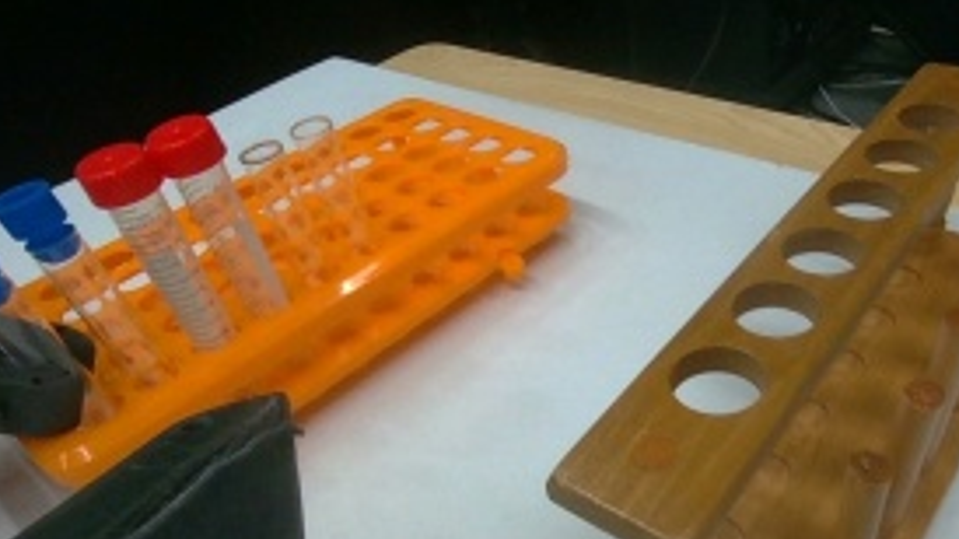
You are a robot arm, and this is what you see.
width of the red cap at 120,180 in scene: 0.02 m
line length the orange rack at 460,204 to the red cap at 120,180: 0.13 m
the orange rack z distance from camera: 0.33 m
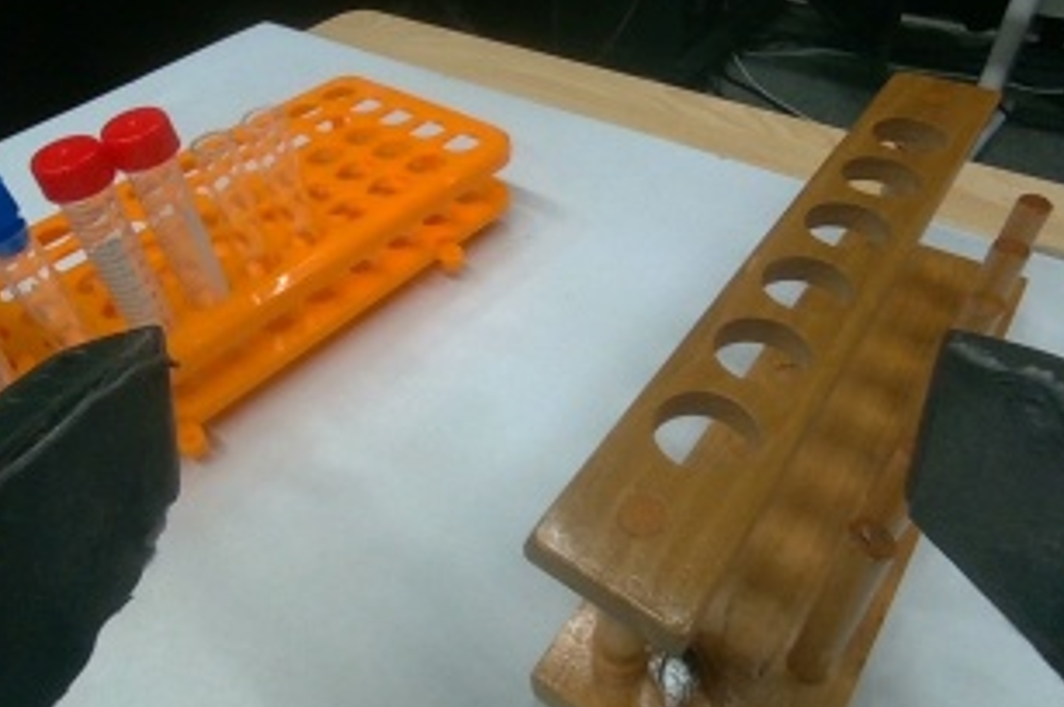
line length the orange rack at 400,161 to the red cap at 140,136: 0.13 m
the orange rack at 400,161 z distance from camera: 0.33 m
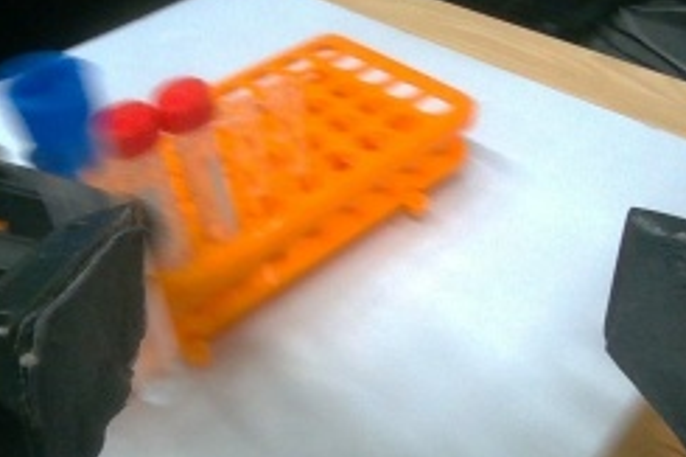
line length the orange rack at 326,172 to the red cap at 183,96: 0.10 m
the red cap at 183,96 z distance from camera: 0.21 m
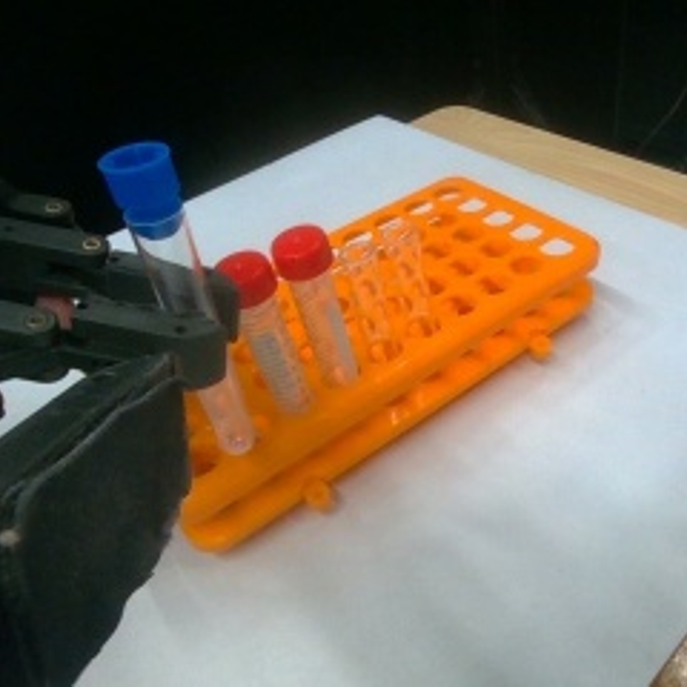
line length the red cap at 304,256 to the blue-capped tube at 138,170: 0.07 m
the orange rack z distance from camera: 0.32 m
